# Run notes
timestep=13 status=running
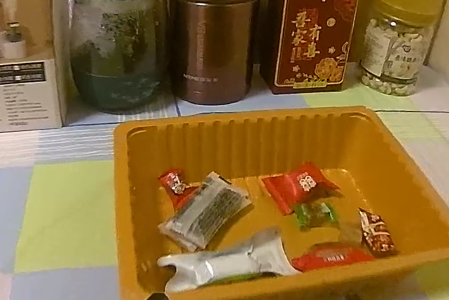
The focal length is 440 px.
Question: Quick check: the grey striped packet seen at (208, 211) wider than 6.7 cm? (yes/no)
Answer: no

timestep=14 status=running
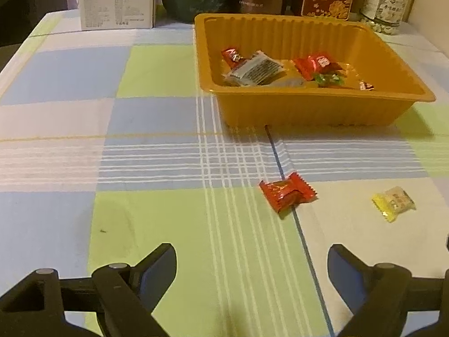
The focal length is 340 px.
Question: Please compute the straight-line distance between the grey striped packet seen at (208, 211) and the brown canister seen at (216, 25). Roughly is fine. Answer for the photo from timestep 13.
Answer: I get 24 cm.

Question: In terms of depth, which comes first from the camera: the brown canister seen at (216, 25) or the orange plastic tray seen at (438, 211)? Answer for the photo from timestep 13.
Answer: The orange plastic tray is nearer the lens.

